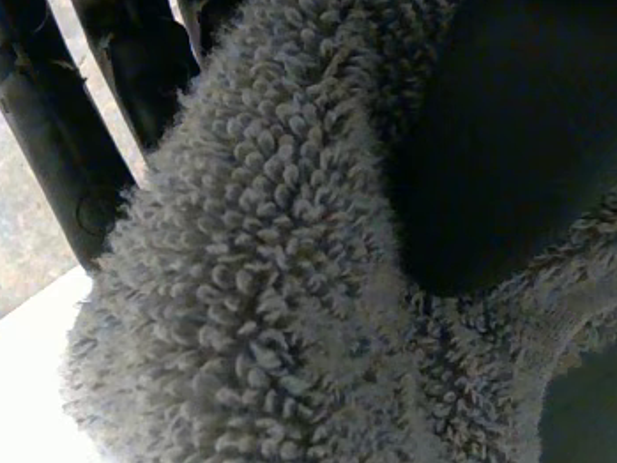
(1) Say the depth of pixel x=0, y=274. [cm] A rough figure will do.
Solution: 67
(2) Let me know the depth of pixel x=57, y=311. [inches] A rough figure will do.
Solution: 25
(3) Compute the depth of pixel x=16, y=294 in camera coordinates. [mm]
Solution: 674
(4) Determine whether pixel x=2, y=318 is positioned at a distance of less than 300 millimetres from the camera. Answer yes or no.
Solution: no
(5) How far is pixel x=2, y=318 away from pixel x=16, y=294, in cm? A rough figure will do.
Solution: 3
